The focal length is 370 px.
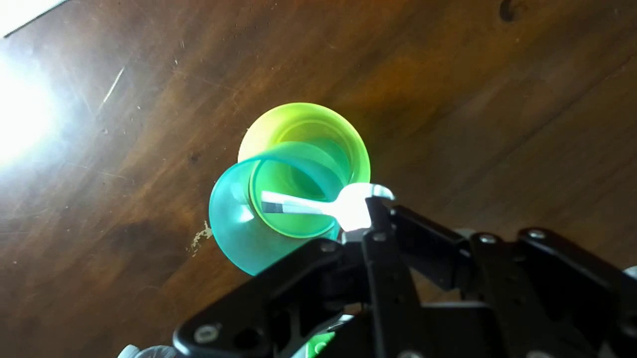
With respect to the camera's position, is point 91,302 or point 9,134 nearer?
point 9,134

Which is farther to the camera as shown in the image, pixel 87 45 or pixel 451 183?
pixel 87 45

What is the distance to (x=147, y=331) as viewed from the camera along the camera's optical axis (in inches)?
18.36

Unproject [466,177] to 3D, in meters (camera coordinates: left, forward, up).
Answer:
(-0.137, 0.345, 0.005)

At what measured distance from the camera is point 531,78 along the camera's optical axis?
31.5cm

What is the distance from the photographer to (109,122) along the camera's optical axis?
0.400m

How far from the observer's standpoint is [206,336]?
8.3 cm

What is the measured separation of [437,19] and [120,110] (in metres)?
0.333

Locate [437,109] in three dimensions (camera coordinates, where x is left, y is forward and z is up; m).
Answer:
(-0.106, 0.335, 0.067)

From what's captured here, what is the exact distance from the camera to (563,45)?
1.000 ft

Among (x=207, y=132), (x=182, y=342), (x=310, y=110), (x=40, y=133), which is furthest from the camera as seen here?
(x=40, y=133)

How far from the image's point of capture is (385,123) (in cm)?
34.6

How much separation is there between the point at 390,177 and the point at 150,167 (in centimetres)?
26.2

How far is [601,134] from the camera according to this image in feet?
1.036

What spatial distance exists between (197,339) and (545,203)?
0.349 metres

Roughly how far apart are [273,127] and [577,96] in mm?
263

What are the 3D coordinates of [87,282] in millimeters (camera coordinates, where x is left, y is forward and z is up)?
(296, 462, -126)

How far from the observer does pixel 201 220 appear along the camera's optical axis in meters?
0.409

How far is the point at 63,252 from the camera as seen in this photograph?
0.457 meters

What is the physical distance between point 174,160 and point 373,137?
214mm

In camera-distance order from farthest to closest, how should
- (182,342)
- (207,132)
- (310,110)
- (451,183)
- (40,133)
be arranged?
(40,133)
(207,132)
(451,183)
(310,110)
(182,342)

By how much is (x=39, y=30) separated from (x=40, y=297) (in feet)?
1.102

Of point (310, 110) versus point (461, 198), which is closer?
point (310, 110)
